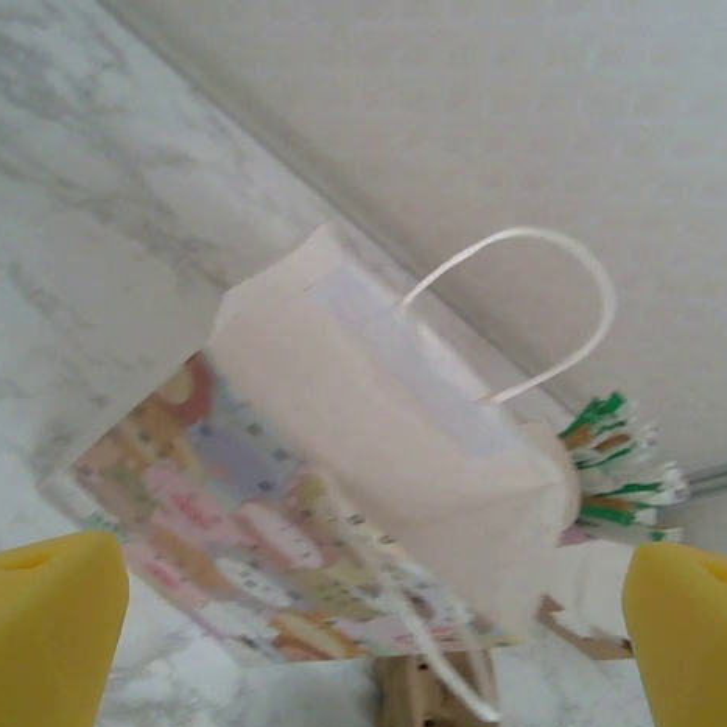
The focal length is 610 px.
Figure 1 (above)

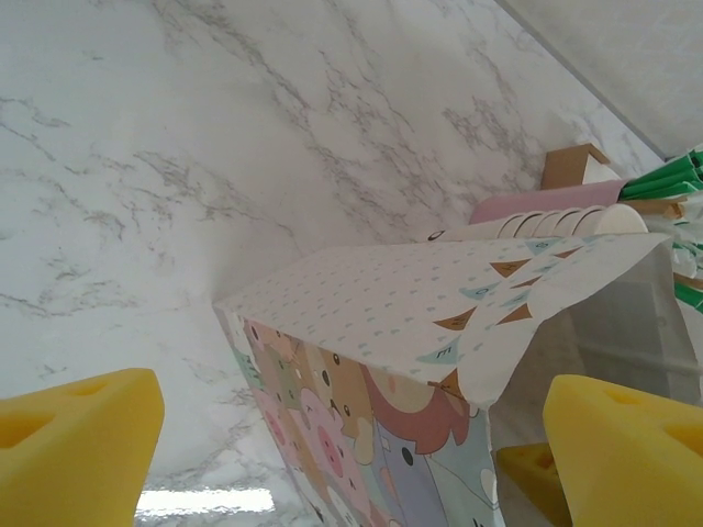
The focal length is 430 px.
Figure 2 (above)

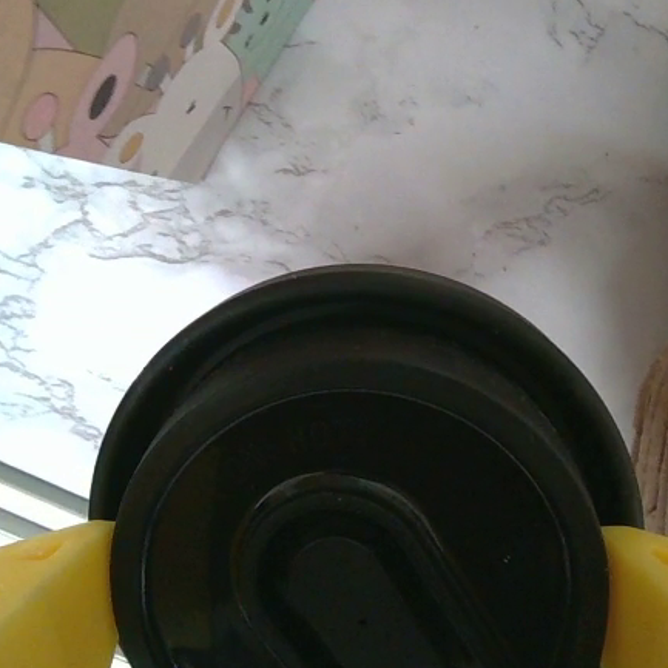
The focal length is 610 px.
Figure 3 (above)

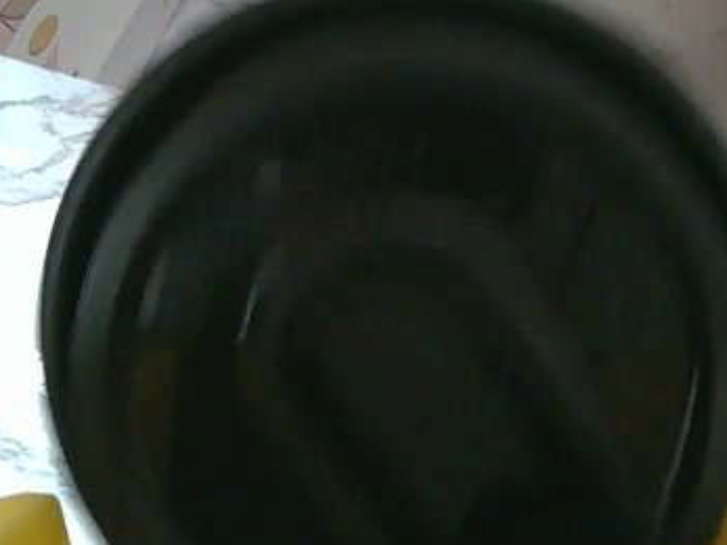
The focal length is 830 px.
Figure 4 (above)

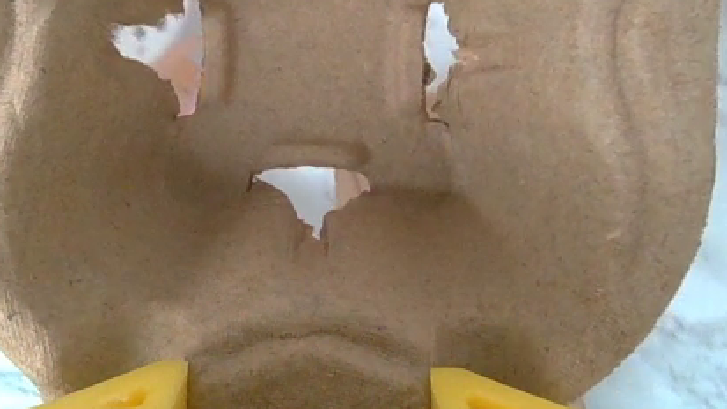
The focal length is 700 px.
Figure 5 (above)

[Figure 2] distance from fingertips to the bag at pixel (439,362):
0.04 meters
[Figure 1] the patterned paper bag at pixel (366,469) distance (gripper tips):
0.34 meters
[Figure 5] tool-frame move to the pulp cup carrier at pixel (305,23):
0.00 meters left; 0.04 meters up; 0.06 meters forward
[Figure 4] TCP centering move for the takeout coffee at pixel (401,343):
0.00 meters right; 0.03 meters up
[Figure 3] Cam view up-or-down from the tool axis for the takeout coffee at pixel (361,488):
Up
